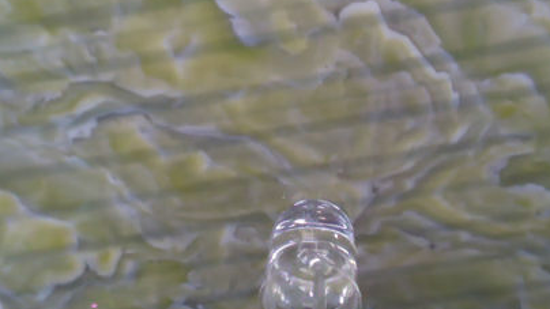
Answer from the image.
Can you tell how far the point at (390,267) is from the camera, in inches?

22.2 inches.

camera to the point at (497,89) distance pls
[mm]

482 millimetres.

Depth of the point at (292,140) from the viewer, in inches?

20.2 inches.

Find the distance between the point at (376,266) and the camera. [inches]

22.2 inches.

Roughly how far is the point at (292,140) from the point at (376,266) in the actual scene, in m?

0.149 metres.

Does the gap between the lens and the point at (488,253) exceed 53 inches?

No.

